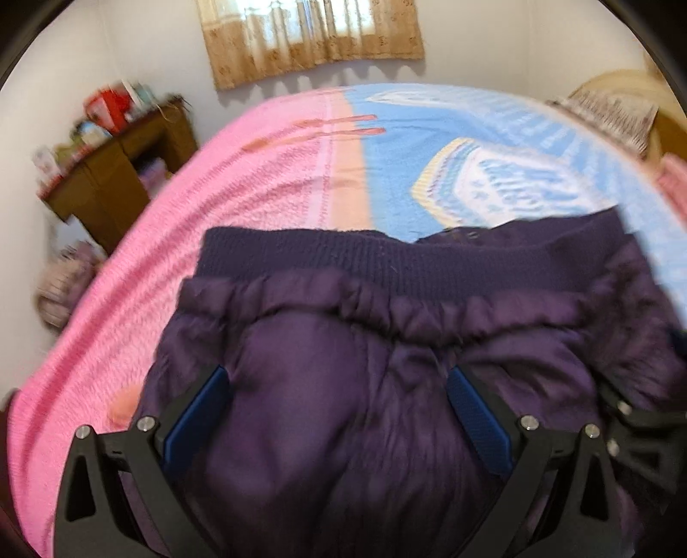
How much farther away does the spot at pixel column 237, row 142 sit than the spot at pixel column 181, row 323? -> Approx. 370 mm.
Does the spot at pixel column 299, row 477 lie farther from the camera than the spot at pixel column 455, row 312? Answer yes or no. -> No.
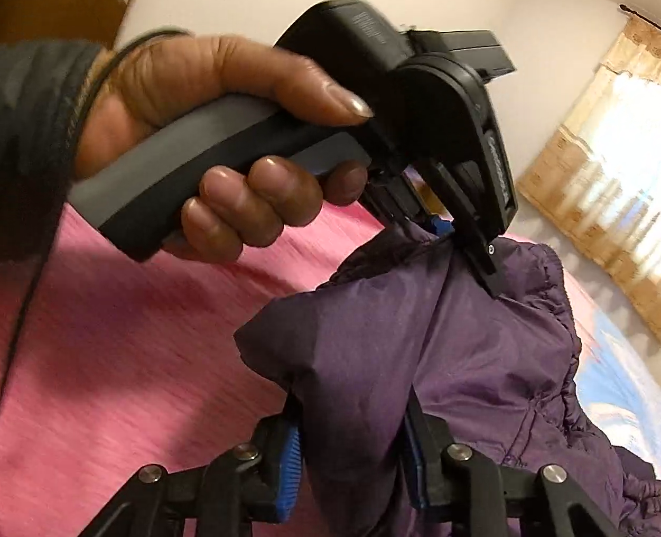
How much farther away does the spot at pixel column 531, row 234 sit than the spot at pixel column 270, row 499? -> Approx. 1732 mm.
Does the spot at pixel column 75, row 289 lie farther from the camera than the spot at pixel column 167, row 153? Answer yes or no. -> Yes.
